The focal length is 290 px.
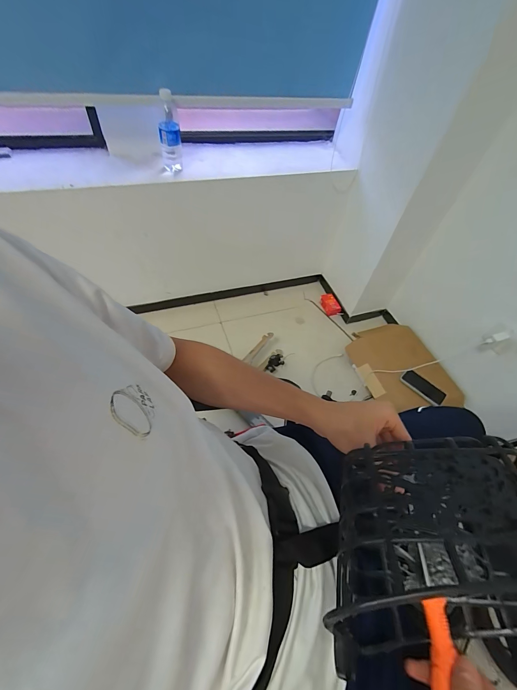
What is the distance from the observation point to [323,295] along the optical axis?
142.1 centimetres

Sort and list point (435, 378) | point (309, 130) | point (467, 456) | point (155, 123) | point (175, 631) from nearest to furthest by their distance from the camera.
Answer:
1. point (175, 631)
2. point (467, 456)
3. point (155, 123)
4. point (435, 378)
5. point (309, 130)

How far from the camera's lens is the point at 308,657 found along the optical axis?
28.1 cm

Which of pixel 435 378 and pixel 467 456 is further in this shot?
pixel 435 378

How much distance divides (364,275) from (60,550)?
1456mm

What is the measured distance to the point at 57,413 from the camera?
0.19 m

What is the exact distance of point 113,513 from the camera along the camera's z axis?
0.19 m

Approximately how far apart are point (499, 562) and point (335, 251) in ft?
4.16

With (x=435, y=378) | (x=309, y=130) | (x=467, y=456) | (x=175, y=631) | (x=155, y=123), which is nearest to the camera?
(x=175, y=631)

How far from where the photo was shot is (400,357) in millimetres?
1169

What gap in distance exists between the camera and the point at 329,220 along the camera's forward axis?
1262 mm

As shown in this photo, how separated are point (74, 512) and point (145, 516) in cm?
4.9

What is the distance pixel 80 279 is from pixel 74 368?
0.292ft

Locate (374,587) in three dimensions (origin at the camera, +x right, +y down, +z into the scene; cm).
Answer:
(14.5, 30.3, 36.2)

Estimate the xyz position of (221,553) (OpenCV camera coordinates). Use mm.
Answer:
(-33, 185, 256)

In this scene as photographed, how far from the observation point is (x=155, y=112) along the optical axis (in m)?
0.85

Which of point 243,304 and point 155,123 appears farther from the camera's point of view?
point 243,304

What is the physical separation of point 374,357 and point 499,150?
778 millimetres

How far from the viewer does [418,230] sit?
120.4 cm

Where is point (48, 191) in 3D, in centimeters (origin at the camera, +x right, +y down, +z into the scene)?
(-61.3, -44.9, 84.6)

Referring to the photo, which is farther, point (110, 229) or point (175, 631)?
point (110, 229)

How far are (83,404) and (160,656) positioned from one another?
172 millimetres

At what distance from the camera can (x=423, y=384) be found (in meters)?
1.08
